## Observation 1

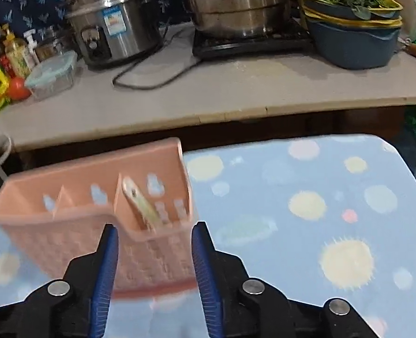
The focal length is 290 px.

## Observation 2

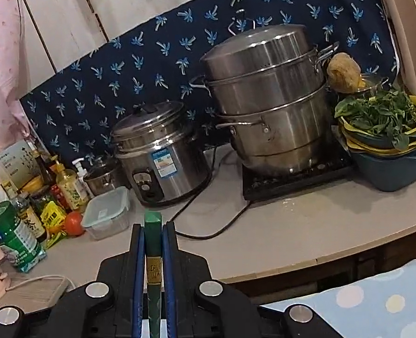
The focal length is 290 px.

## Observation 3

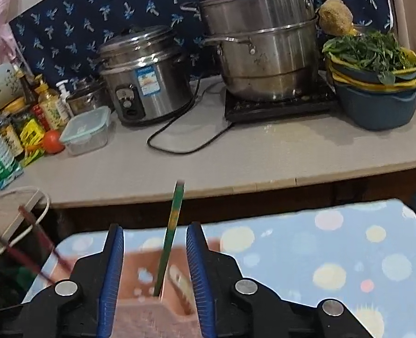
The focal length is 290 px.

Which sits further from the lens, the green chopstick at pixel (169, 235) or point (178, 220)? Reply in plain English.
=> Probably point (178, 220).
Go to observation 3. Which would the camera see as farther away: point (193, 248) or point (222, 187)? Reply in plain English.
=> Point (222, 187) is further away.
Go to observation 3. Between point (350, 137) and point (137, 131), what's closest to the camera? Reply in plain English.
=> Point (350, 137), I think.
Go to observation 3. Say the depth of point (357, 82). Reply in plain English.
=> 0.506 m from the camera.
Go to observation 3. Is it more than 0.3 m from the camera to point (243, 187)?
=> yes
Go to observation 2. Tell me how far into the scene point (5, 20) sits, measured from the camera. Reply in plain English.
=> 0.865 m, roughly.
